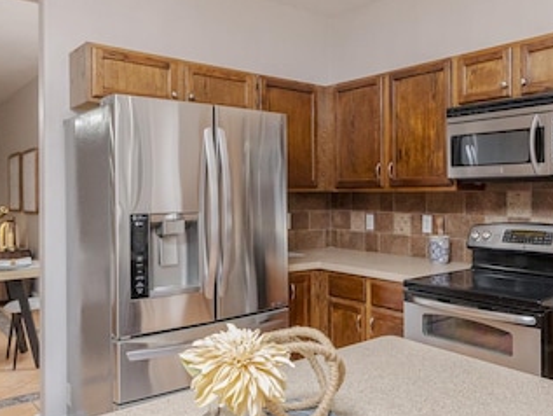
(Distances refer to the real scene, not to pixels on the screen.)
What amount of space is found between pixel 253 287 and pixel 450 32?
1.99 m

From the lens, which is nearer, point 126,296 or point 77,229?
point 126,296

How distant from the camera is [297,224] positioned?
4.00 metres

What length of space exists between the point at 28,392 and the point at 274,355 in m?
3.77

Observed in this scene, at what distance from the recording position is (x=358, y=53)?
3918 millimetres

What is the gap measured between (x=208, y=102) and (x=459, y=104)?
1435mm

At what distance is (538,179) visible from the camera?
2.36m

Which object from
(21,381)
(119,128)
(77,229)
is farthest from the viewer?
(21,381)

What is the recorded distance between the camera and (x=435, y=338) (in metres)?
2.52

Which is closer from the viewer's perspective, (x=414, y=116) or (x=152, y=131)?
(x=152, y=131)

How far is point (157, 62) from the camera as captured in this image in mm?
2984

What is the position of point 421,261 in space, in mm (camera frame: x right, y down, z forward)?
(921, 337, 3256)

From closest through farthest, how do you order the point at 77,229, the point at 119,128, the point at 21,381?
1. the point at 119,128
2. the point at 77,229
3. the point at 21,381

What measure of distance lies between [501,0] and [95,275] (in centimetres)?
265

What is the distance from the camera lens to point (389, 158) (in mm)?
3207

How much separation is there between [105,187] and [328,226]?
196cm

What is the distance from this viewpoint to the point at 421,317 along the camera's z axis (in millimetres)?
2565

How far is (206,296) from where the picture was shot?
8.70ft

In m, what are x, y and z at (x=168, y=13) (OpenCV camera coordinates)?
(-0.65, -1.21, 3.42)

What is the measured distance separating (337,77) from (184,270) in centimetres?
220

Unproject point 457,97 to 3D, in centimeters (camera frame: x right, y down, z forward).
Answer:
(100, -61, 278)

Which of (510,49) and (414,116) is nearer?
(510,49)

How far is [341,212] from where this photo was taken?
13.3 ft
